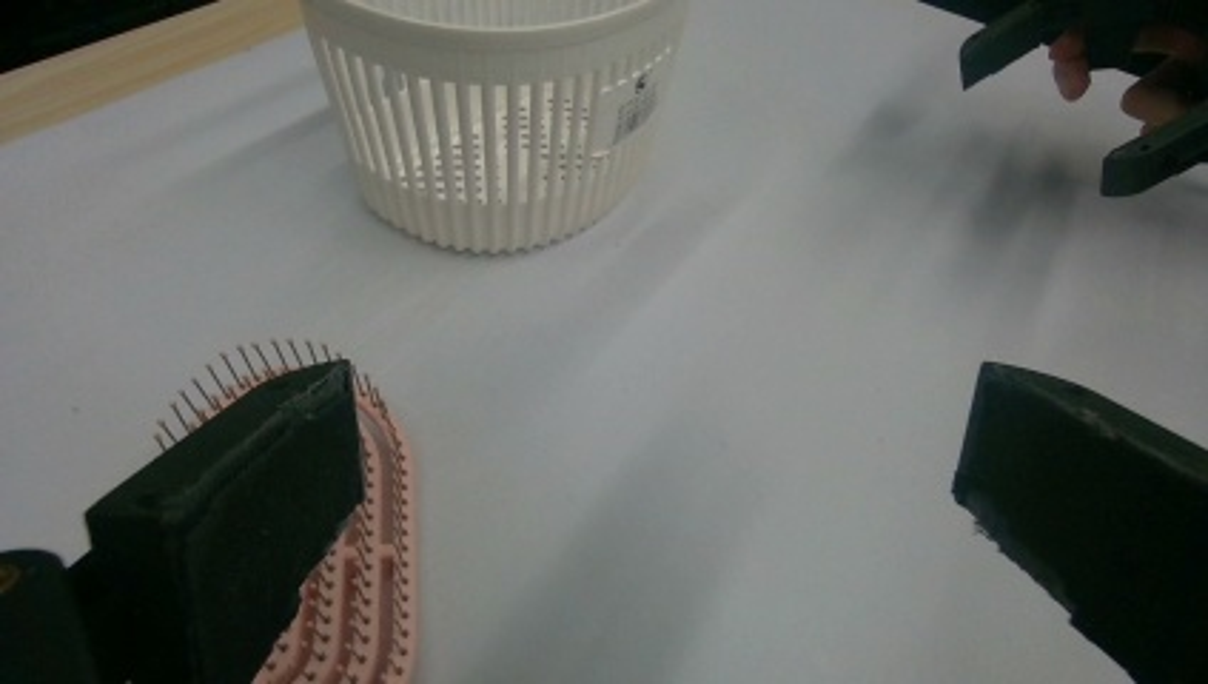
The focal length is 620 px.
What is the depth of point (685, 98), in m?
0.369
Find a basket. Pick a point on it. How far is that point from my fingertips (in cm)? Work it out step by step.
Where the fingertips would meet: pixel (656, 383), depth ≈ 11.4 cm
Basket: pixel (497, 95), depth ≈ 21.1 cm
Ahead = object depth - fingertip depth = 21.1 - 11.4 = 9.7 cm
Right of the fingertips ≈ -4.6 cm
Down from the fingertips ≈ -9.2 cm
Straight-line distance = √(ahead² + right² + down²) = √(9.7² + (-4.6)² + (-9.2)²) = 14.1 cm
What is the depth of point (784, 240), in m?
0.301
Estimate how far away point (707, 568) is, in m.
0.199
